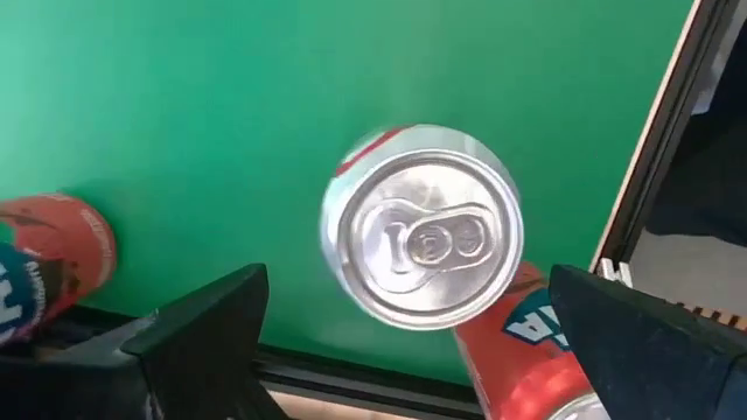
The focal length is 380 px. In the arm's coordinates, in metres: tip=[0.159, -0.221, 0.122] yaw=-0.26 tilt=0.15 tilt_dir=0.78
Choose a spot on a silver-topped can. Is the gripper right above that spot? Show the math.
Silver-topped can: at (423, 240)
Where the gripper would land: (411, 278)
Offset right in the picture ≈ 0.003 m
Offset up in the picture ≈ 0.011 m
Picture right, in the arm's axes = (cos(yaw), sin(yaw)) = (cos(-0.26), sin(-0.26)) = (0.966, -0.257)
Picture up, in the arm's axes = (-sin(yaw), cos(yaw)) = (0.257, 0.966)
Move = offset right * picture right + offset up * picture up = 0.003 * (0.966, -0.257) + 0.011 * (0.257, 0.966) = (0.006, 0.010) m
Goal = tip + move = (0.159, -0.221) + (0.006, 0.010) = (0.165, -0.211) m
Distance to move = sqrt(0.006^2 + 0.010^2) = 0.012 m
Lined up (within 0.02 m)? 0.012 < 0.02, so yes
